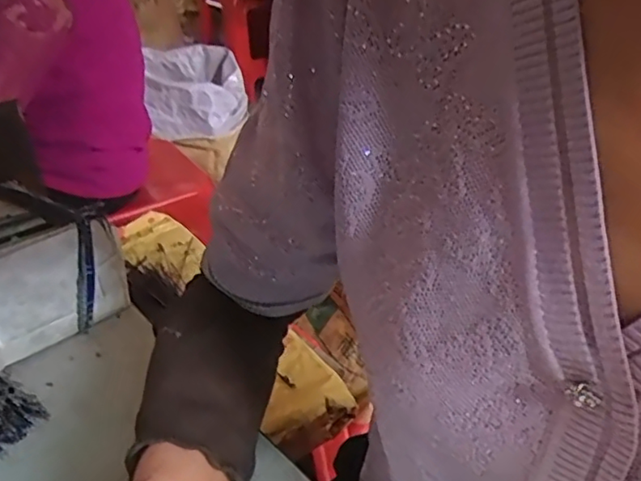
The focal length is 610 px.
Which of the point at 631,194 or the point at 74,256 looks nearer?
the point at 631,194

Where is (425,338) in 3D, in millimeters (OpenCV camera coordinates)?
(38, 36, 223)

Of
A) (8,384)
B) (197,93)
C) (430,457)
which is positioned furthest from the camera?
(197,93)

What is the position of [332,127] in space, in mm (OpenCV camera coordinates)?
(5, -48, 262)

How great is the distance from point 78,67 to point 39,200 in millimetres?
507

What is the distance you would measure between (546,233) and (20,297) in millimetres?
338

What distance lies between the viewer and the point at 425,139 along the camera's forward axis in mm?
220

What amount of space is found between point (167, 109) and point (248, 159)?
1250 millimetres

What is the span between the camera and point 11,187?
20.03 inches

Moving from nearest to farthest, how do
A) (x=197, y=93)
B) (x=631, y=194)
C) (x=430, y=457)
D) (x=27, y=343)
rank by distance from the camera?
(x=631, y=194), (x=430, y=457), (x=27, y=343), (x=197, y=93)

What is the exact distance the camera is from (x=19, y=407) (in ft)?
1.170

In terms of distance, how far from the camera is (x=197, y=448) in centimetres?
27.5

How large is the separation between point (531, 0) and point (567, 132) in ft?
0.133

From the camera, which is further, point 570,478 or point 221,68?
point 221,68

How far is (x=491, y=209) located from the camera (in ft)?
0.666

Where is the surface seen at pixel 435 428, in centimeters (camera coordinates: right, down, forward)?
(4.3, 7.1, 22.9)

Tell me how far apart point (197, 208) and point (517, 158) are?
997 millimetres

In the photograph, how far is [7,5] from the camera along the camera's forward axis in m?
0.707

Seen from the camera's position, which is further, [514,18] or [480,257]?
[480,257]

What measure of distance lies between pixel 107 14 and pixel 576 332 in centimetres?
96.2

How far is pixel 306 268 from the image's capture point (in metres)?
0.316

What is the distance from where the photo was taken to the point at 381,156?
0.766ft

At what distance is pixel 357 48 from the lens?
22.4 centimetres
